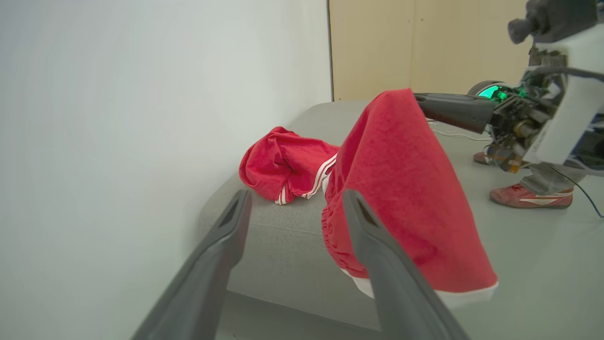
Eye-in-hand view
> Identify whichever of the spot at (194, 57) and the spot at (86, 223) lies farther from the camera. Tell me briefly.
I think the spot at (194, 57).
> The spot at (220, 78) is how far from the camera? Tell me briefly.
0.676m, roughly.
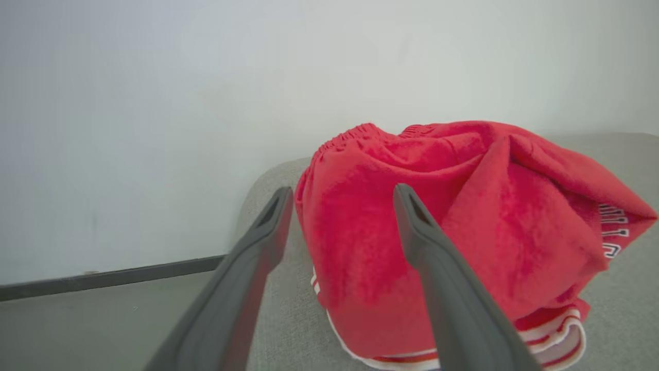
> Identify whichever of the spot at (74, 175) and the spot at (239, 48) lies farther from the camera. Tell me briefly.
I think the spot at (74, 175).
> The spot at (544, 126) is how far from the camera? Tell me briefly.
0.531m, roughly.
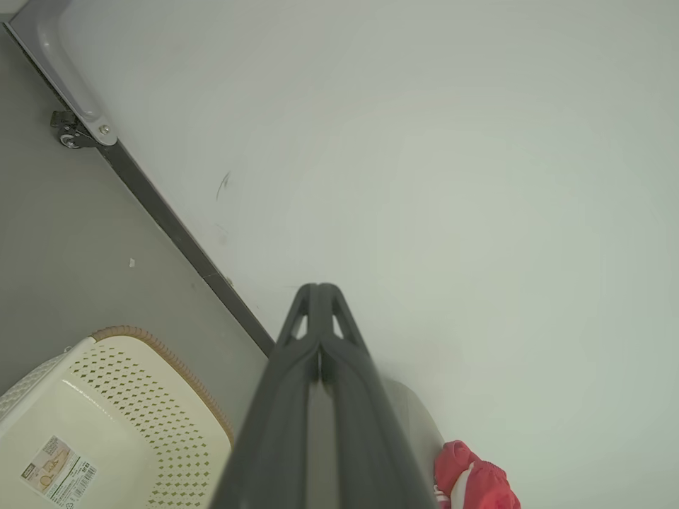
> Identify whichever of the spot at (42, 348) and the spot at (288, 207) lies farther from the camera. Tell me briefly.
I think the spot at (288, 207).
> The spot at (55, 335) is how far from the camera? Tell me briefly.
0.432m, roughly.
